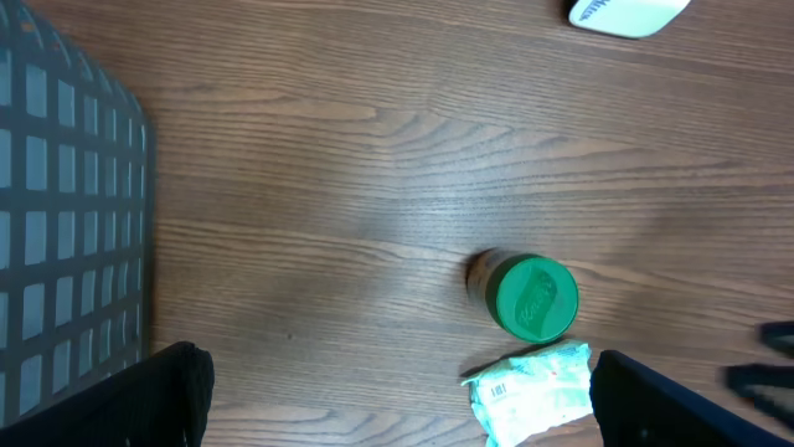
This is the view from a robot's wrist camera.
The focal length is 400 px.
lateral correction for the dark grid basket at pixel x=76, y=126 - 0.18 m to the left
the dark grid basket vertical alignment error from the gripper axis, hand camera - 0.02 m up
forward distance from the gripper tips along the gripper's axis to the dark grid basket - 0.16 m
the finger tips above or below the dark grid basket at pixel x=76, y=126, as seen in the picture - below
